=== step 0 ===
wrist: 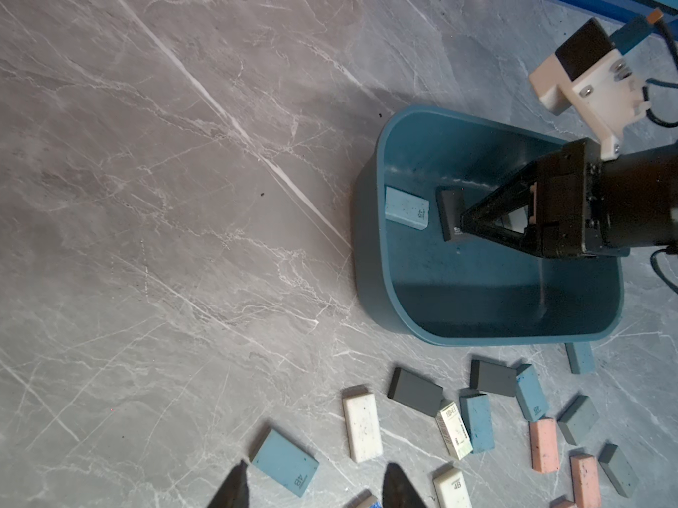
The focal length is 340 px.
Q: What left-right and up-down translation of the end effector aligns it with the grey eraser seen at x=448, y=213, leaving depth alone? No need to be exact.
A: 5 inches to the right, 0 inches up
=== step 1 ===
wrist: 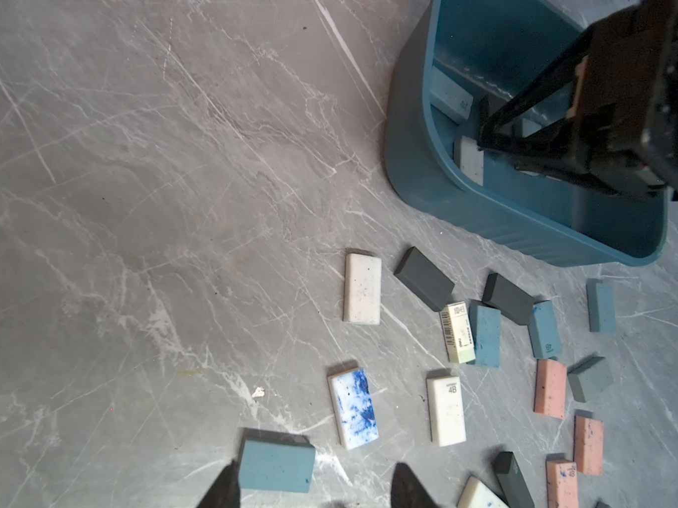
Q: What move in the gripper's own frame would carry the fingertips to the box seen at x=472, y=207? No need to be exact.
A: 4 inches to the right, 1 inch up, 6 inches forward
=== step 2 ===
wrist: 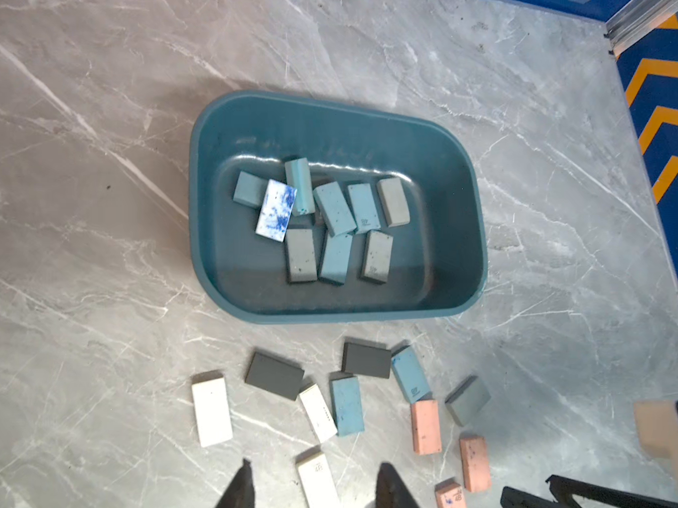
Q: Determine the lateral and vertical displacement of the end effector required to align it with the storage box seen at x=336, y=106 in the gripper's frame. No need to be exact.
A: 1 inch to the right, 4 inches up
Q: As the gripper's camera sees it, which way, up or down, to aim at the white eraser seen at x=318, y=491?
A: Down
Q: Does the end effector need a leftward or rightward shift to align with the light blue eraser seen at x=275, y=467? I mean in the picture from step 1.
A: Left
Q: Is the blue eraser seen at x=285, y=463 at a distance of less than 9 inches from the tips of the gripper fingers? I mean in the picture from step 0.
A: Yes
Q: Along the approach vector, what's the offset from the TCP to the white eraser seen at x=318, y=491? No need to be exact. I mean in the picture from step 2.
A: 4 inches
